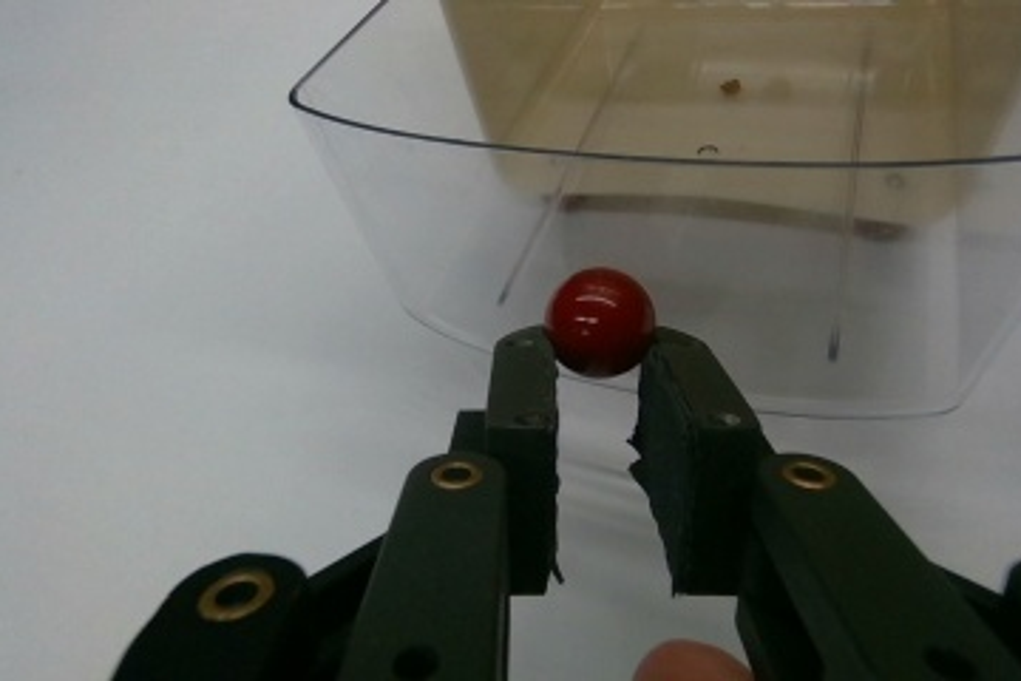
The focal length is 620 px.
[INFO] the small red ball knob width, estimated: 1.8 centimetres
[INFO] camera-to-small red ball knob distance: 9.8 centimetres
